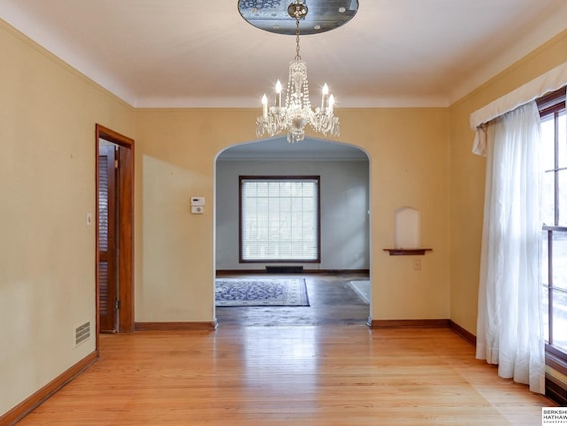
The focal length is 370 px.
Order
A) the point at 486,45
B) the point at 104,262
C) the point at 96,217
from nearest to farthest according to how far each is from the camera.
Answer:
the point at 486,45, the point at 96,217, the point at 104,262

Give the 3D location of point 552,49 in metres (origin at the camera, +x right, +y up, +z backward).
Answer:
(1.94, 1.18, -2.63)

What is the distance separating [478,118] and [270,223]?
5892mm

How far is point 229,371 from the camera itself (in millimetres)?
3268

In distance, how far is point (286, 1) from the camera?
7.58 ft

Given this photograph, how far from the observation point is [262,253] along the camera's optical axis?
8691 mm

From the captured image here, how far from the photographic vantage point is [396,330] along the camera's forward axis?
4324 millimetres

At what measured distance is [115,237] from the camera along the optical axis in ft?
14.2

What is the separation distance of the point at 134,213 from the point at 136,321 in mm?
1265

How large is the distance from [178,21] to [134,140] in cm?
210

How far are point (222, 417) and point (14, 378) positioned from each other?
1.39 meters

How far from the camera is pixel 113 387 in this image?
3.02 meters

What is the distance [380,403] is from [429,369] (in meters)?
0.82

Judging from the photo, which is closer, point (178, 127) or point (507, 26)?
point (507, 26)

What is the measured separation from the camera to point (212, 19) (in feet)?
8.65

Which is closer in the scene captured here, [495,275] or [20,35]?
[20,35]

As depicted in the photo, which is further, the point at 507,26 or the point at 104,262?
the point at 104,262

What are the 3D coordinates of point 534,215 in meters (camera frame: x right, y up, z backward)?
(1.86, -0.02, -2.70)

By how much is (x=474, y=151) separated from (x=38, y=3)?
140 inches

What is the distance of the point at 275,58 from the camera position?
3.28 meters

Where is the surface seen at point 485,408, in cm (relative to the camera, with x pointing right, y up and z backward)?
(142, -137, -258)

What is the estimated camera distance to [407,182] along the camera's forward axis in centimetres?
444

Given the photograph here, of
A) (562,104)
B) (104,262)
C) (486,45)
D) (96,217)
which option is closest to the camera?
(562,104)
